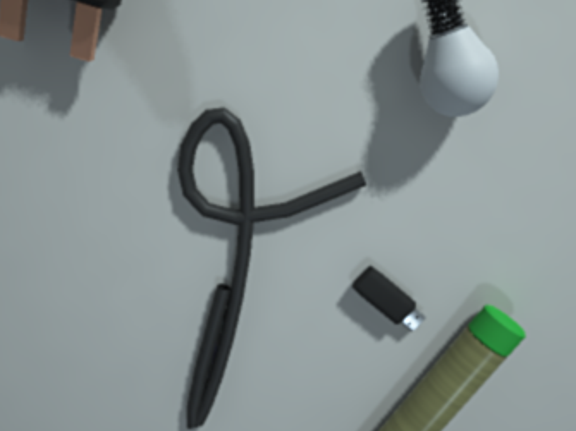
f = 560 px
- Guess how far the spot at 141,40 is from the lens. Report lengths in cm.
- 18.7 cm
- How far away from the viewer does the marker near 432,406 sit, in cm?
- 21.0 cm
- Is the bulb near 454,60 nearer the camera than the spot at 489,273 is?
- yes
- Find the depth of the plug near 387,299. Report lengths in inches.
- 8.2 in
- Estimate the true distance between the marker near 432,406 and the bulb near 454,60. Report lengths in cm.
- 12.5 cm
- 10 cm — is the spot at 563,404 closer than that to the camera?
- no
